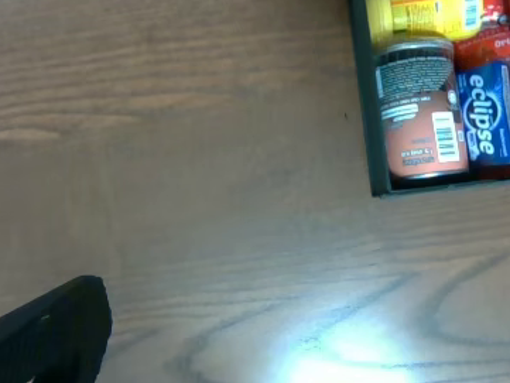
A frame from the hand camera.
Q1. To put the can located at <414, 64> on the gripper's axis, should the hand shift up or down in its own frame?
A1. Down.

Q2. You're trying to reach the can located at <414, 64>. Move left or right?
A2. Right.

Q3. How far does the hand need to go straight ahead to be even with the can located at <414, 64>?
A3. 10.2 inches.

